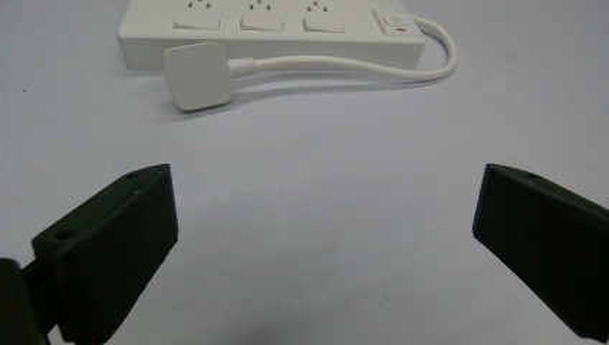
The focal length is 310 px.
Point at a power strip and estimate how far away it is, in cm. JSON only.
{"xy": [362, 30], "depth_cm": 22.7}
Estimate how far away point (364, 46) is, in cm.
22.3
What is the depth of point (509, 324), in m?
0.14
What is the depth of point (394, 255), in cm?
15.1
